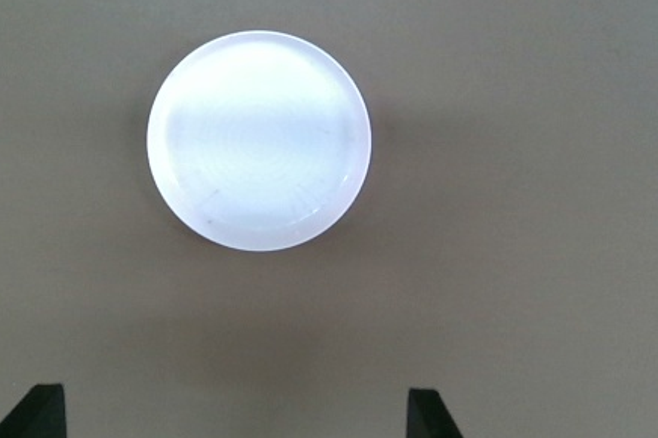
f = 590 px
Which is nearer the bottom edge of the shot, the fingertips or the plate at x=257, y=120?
The fingertips.
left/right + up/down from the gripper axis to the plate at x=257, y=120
Left by 0.2 inches, up by 3.1 inches.
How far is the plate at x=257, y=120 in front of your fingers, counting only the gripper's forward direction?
Approx. 13.2 inches.
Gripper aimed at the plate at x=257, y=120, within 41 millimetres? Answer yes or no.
No.
